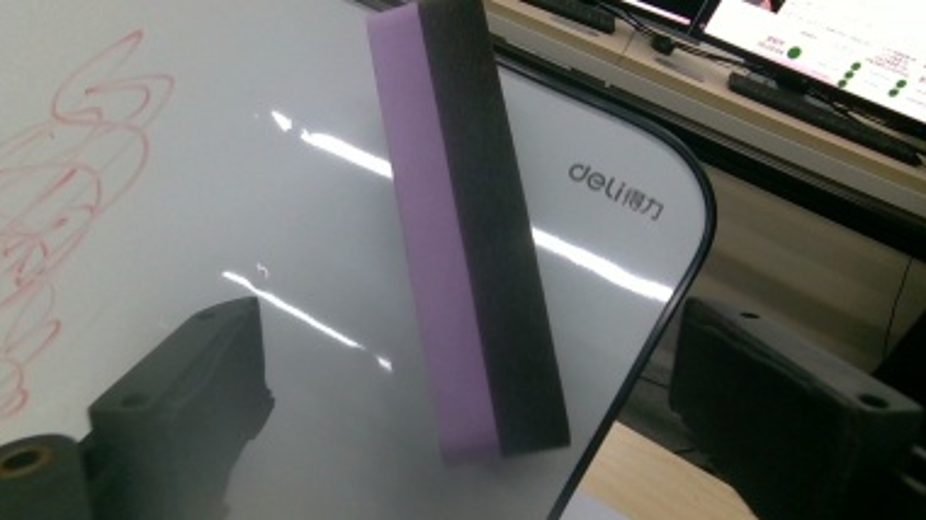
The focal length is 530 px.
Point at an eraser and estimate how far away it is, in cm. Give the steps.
Location: (465, 232)
Opposite edges: (405, 238), (525, 217)
Apparent size = √((525 - 405)² + (238 - 217)²) = 122 px
Physical size ≈ 2.7 cm
Distance from the camera = focal length × physical size / apparent size = 530 × 2.7 / 122 = 11.7 cm
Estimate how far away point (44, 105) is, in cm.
19.7
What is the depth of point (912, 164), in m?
1.127
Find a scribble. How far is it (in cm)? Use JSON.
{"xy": [13, 219], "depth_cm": 19.4}
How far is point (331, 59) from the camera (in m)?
0.180
